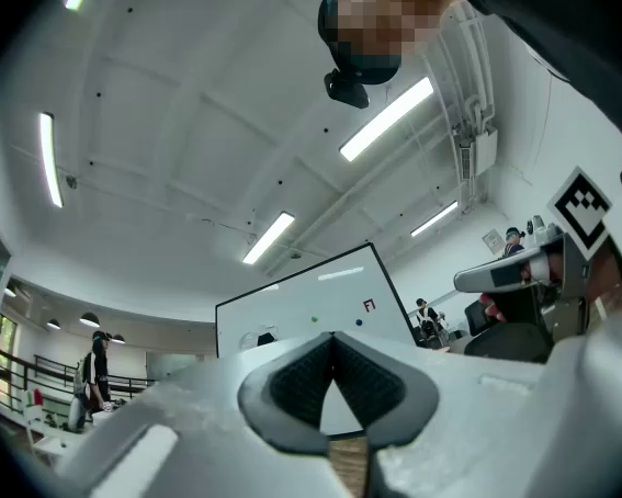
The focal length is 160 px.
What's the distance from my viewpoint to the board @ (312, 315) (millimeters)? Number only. 850
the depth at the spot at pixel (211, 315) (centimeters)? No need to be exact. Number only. 323
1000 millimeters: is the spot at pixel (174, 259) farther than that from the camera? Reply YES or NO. YES
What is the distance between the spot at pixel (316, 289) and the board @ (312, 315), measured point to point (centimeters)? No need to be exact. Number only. 15
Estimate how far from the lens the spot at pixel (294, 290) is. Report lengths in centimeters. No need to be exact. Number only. 96
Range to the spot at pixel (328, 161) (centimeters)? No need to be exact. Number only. 243
